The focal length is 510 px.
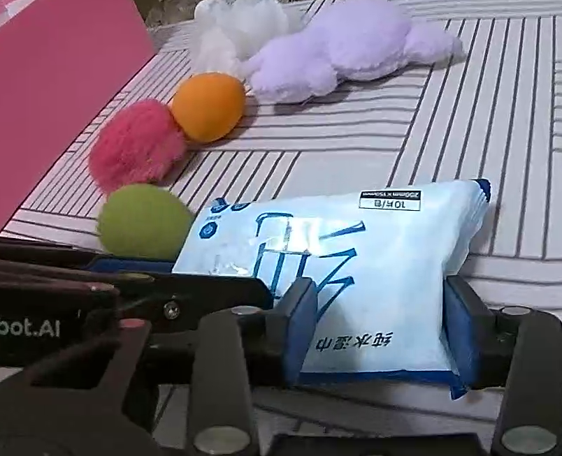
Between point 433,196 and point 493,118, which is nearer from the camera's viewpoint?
point 433,196

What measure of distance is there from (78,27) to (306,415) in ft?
1.147

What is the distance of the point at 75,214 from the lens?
1.024 feet

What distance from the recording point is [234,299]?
0.142m

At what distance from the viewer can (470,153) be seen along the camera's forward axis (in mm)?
222

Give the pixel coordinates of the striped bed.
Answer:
(522, 123)

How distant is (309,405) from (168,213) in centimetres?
10.5

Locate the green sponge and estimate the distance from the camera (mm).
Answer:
[141, 224], 221 mm

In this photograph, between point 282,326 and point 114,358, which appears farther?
point 282,326

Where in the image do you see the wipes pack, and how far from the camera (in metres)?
[354, 255], 0.159 metres

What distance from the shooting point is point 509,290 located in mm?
168

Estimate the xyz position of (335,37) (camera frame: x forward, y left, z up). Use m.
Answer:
(0.279, -0.029, 0.107)

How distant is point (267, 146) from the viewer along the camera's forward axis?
0.929ft

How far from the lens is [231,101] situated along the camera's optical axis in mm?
290

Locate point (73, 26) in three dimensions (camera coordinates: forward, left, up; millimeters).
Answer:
(373, 172, 153)

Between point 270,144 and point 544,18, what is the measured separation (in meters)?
0.189

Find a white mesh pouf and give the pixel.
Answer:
[235,21]

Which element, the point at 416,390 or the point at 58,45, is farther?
the point at 58,45

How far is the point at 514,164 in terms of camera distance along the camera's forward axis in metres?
0.207

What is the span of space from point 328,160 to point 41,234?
0.190 m

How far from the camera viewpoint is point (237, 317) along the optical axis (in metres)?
0.108
